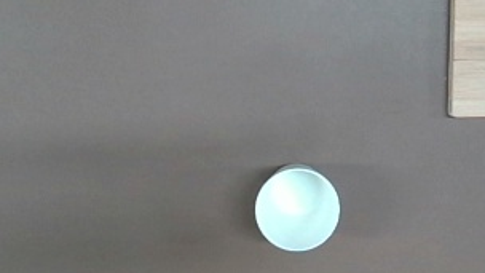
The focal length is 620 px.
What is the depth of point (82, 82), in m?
0.615
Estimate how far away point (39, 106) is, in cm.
62.0
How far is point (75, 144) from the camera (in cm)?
62.8
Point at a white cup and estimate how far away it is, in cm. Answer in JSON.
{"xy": [297, 201], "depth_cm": 59.5}
